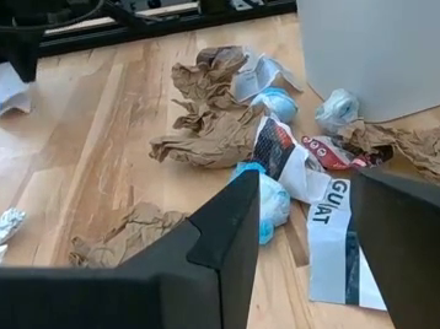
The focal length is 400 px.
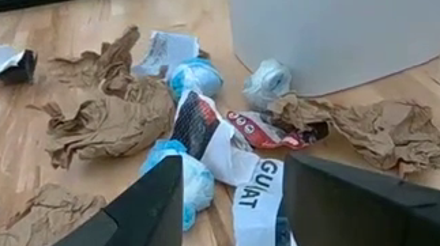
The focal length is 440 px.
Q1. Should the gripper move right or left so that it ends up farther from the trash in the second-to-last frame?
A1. Right

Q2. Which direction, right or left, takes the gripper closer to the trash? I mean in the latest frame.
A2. Left

